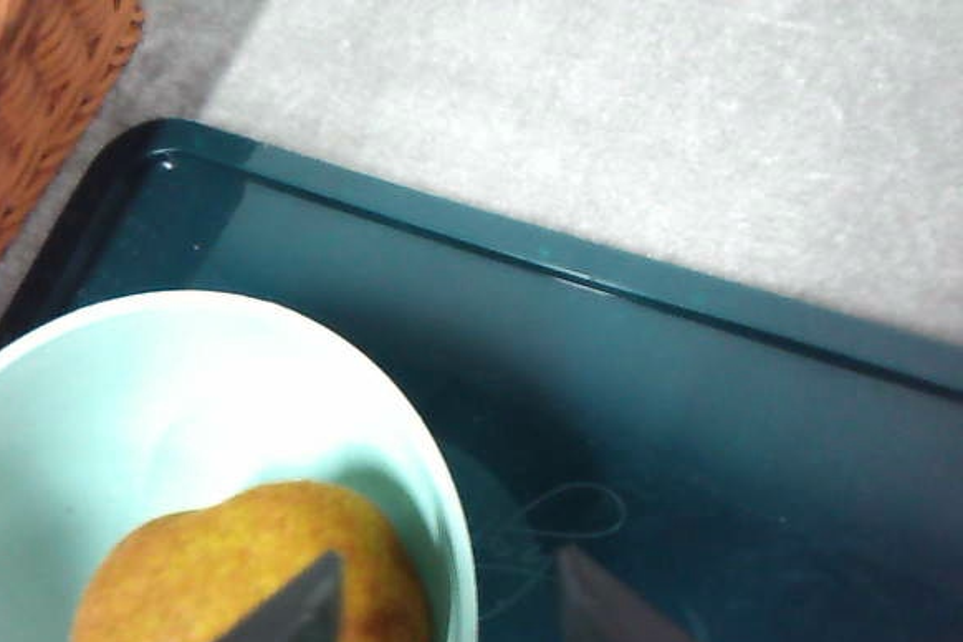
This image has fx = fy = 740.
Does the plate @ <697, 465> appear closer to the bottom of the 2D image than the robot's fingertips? no
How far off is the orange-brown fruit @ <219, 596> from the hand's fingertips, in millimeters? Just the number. 43
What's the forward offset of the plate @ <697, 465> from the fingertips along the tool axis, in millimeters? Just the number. 49
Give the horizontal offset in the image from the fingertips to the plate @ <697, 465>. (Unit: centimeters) right 5.6
